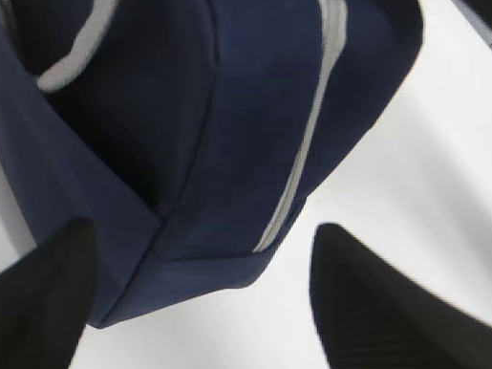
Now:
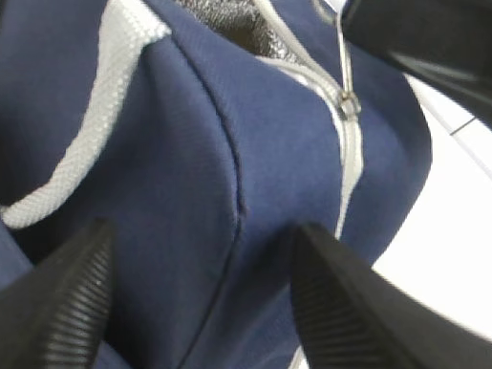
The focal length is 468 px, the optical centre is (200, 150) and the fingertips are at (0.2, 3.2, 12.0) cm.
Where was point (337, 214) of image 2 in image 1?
[317, 81]
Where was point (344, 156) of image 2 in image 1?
[326, 29]
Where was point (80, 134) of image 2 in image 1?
[94, 6]
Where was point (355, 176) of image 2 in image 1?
[337, 47]
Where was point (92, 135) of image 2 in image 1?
[102, 7]
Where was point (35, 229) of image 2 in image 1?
[64, 92]
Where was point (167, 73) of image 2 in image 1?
out of view
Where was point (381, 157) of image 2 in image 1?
[367, 33]
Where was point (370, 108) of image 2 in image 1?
out of view
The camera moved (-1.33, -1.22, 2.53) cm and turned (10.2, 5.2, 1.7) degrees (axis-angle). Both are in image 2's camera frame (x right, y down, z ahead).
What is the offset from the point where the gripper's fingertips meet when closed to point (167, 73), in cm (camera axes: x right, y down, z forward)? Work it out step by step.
In image 1: out of view, so can't triangulate
Depth by eye ≈ 11.2 cm
Right of the camera = (x - centre x) × depth / focal length = (167 - 200) × 11.2 / 468 = -0.8 cm
Down from the camera = (y - centre y) × depth / focal length = (73 - 150) × 11.2 / 468 = -1.8 cm
Offset = (right, down, depth) - fingertips = (-0.8, -1.8, 11.2) - (0.2, 3.2, 12.0) = (-1.0, -5.0, -0.8) cm
Would closing now pinch that exact spot? no
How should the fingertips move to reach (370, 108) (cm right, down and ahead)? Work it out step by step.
In image 1: out of view, so can't triangulate
Depth by eye ≈ 15.3 cm
Right of the camera = (x - centre x) × depth / focal length = (370 - 200) × 15.3 / 468 = 5.6 cm
Down from the camera = (y - centre y) × depth / focal length = (108 - 150) × 15.3 / 468 = -1.4 cm
Offset = (right, down, depth) - fingertips = (5.6, -1.4, 15.3) - (0.2, 3.2, 12.0) = (5.4, -4.6, 3.3) cm
Would closing now pinch that exact spot? no
